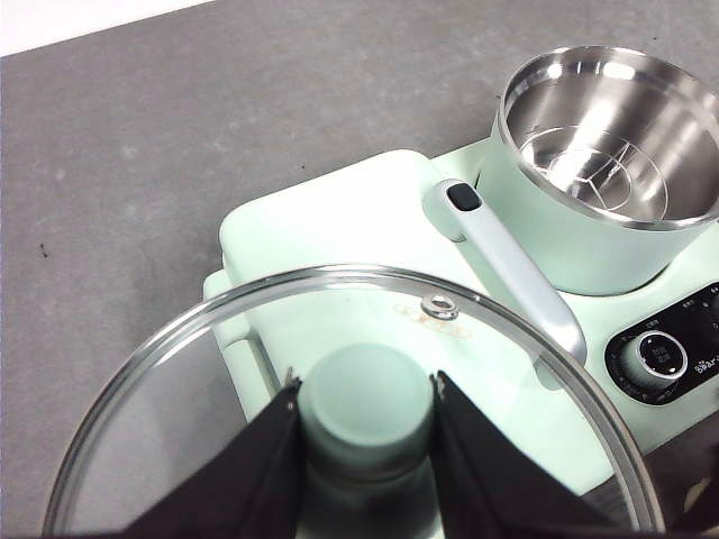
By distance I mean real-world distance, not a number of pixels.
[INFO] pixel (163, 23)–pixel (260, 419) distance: 63cm
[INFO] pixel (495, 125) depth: 33cm
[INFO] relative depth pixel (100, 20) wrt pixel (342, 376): 47cm
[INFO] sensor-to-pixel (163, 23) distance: 60cm
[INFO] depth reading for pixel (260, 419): 10cm
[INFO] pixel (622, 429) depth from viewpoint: 15cm
